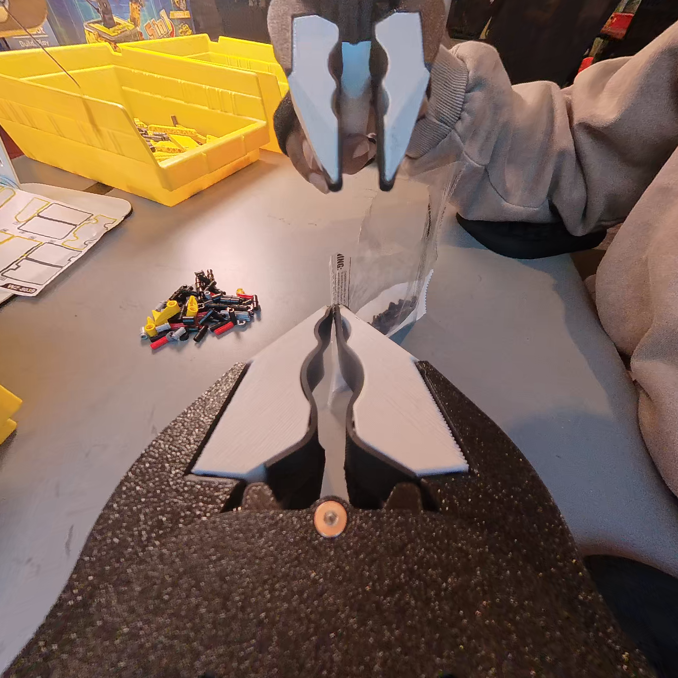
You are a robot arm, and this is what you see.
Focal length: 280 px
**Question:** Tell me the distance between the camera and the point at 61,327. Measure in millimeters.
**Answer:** 229

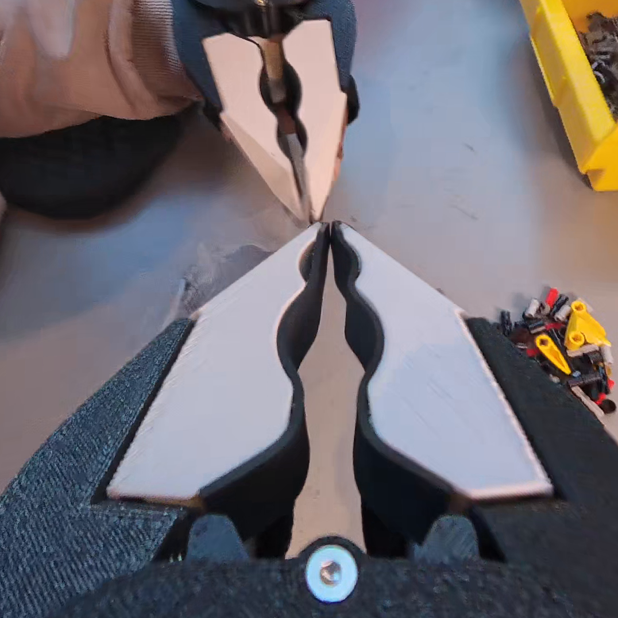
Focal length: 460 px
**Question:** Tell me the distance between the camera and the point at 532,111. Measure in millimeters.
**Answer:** 328

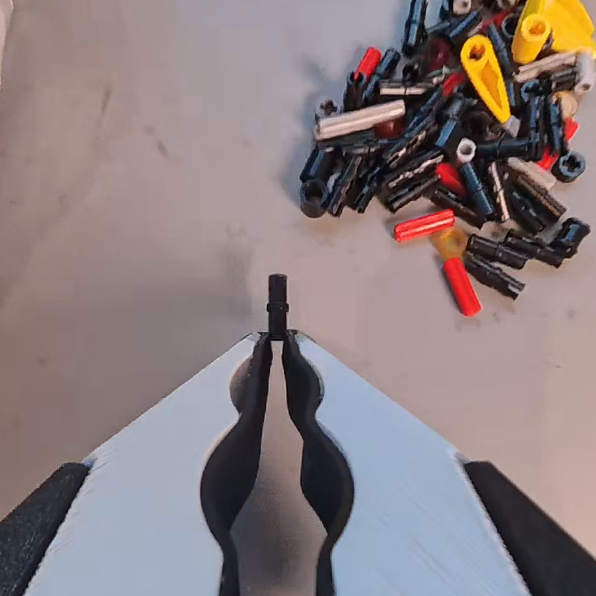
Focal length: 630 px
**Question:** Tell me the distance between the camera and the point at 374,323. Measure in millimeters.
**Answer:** 170

